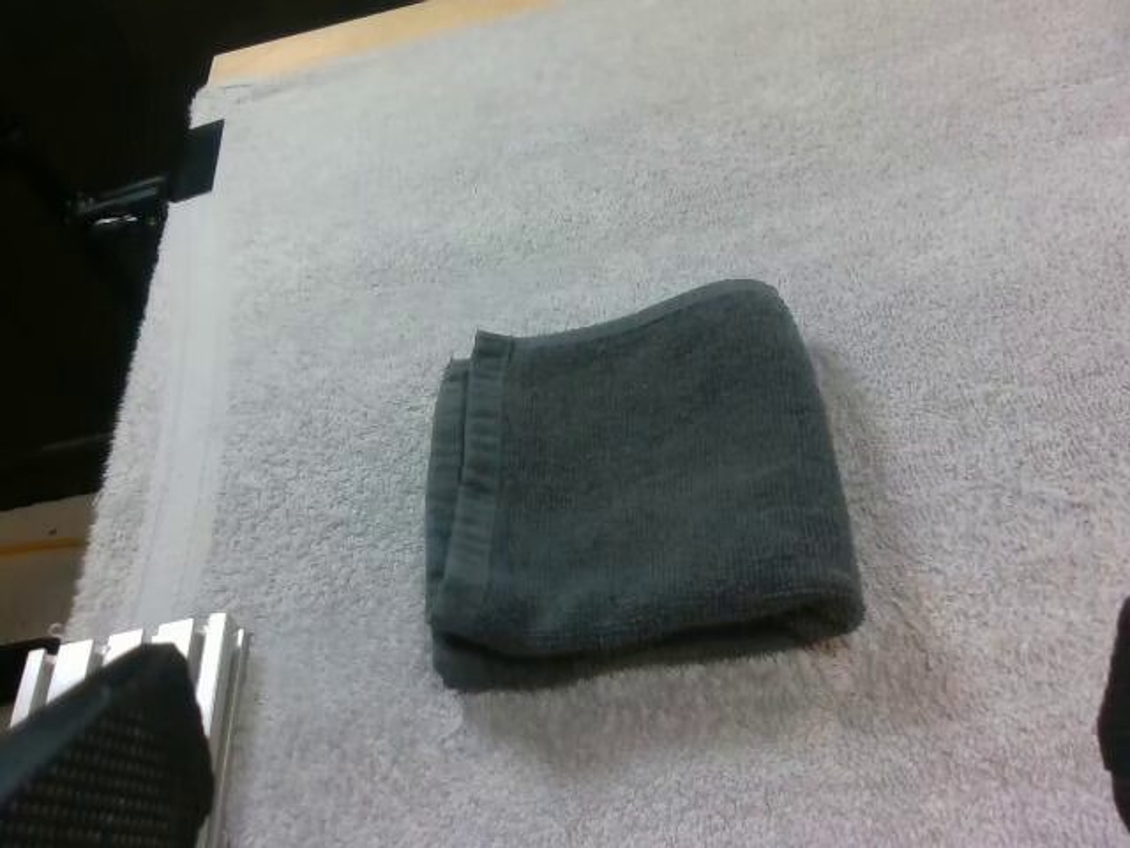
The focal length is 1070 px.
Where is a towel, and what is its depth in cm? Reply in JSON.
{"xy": [638, 493], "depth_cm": 36.6}
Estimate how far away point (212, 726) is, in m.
0.355
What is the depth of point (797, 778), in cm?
31.4
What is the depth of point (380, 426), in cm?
44.5
